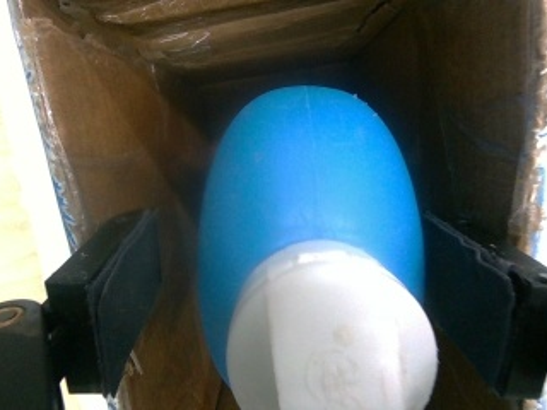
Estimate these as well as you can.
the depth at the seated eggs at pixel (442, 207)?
No seated eggs in view
Locate the blue bottle and estimate the distance from the camera (millimeters).
(310, 187), 70 mm
Estimate the real-world distance between the point at (77, 383) and the point at (412, 86).
124 mm
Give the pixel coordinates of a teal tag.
Not visible
